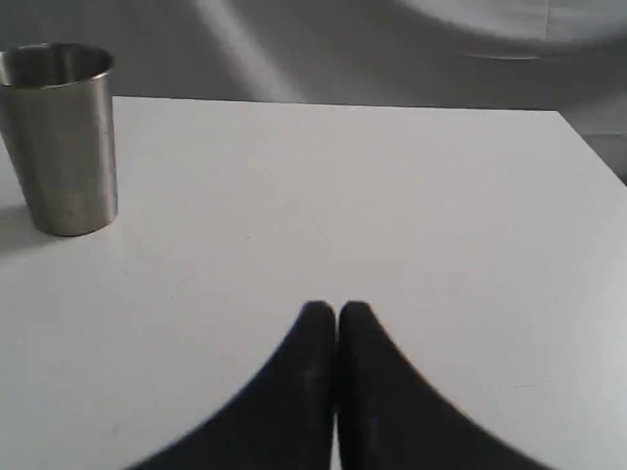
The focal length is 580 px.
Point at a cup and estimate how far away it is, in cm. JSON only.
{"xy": [57, 136], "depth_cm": 40.2}
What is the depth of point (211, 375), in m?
0.34
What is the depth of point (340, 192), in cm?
53.0
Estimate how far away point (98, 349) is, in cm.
34.3
